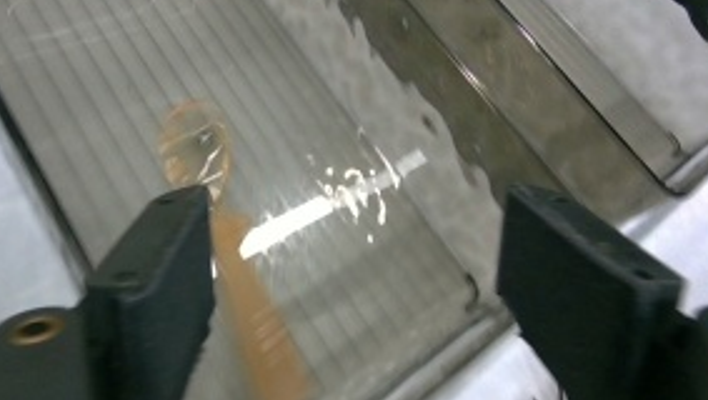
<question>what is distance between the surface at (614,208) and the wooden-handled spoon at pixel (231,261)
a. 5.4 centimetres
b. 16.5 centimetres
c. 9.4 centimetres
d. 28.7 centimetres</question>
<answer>b</answer>
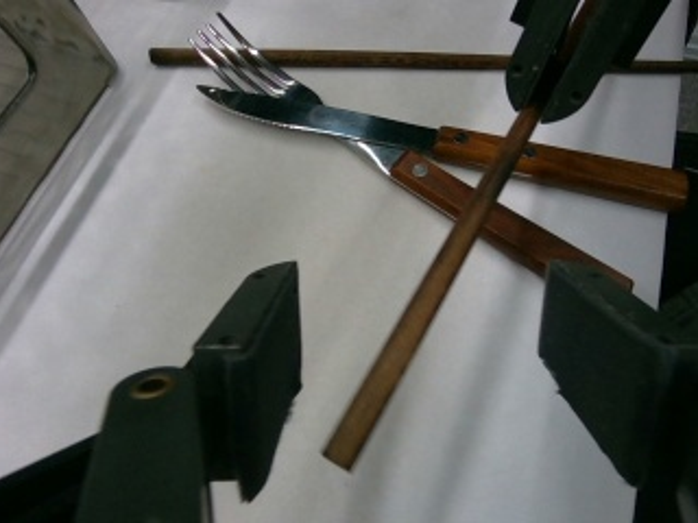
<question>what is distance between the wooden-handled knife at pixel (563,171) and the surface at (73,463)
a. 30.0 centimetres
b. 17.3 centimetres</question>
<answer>b</answer>
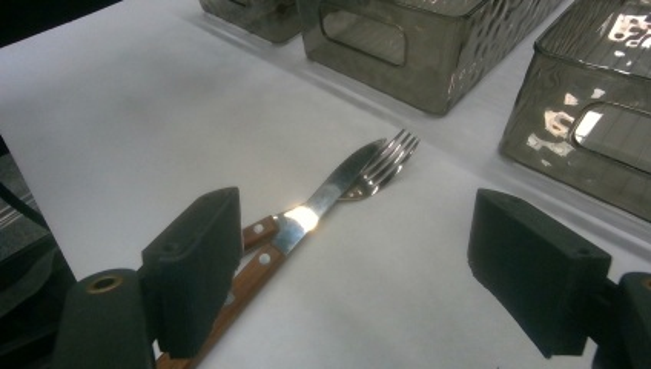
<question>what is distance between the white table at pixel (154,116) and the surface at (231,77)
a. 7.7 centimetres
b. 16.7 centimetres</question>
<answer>a</answer>
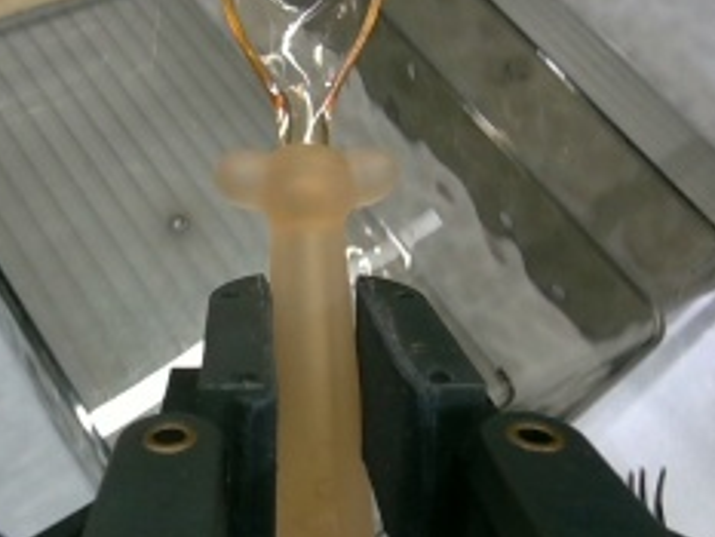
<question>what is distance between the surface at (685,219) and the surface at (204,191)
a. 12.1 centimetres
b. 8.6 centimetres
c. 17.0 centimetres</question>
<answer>c</answer>
